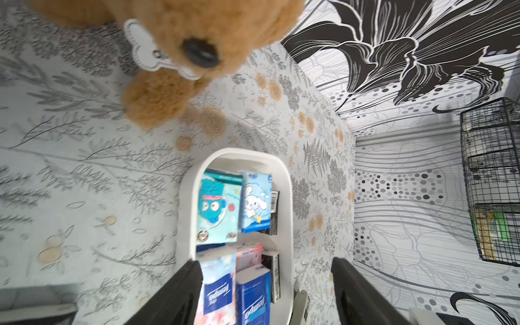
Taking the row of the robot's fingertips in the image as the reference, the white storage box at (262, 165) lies above it.
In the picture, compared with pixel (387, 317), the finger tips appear higher.
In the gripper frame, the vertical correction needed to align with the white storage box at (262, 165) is 35 millimetres down.
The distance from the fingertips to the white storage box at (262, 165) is 179 millimetres.
